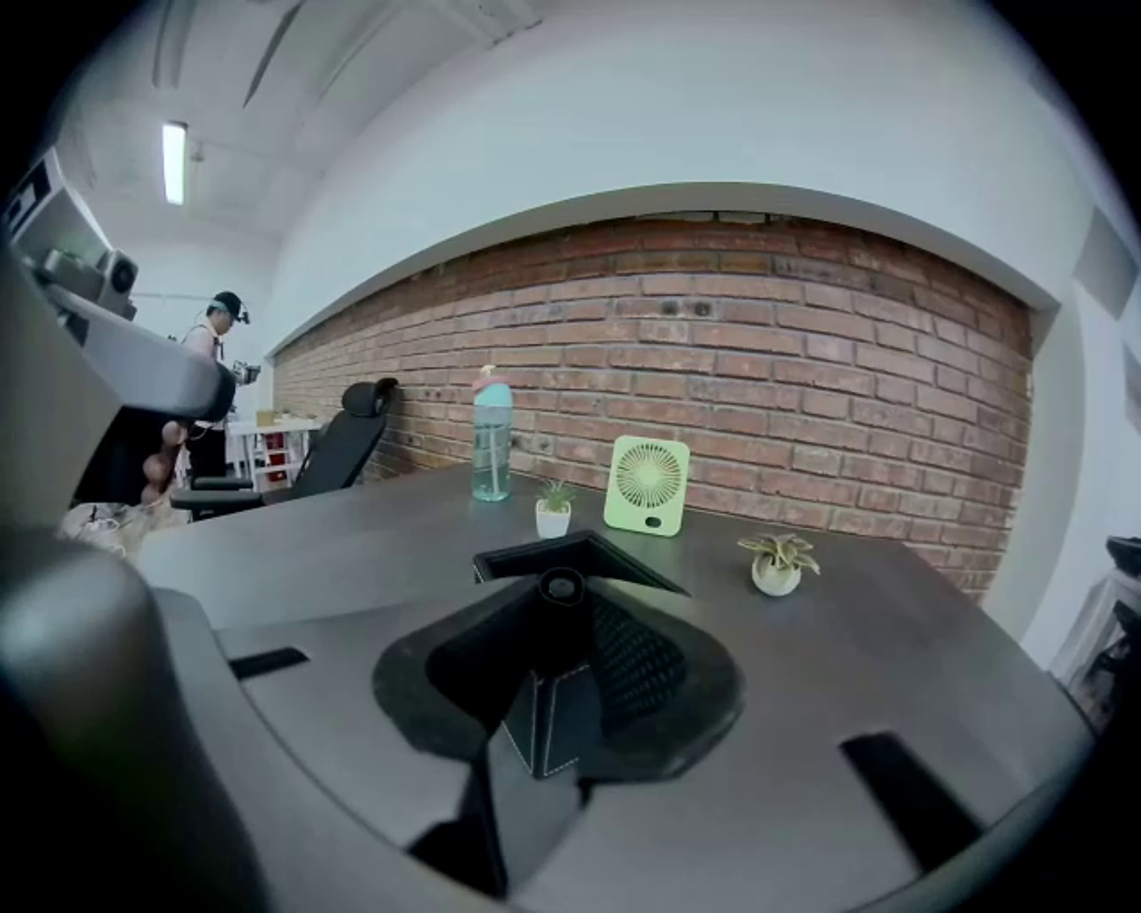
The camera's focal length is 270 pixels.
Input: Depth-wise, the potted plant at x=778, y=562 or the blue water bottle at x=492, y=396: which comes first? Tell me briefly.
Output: The potted plant is closer to the camera.
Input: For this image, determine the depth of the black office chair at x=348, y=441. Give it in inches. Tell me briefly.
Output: 32.2 inches or so.
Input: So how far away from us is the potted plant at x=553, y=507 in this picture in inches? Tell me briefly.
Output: 16.4 inches, roughly.
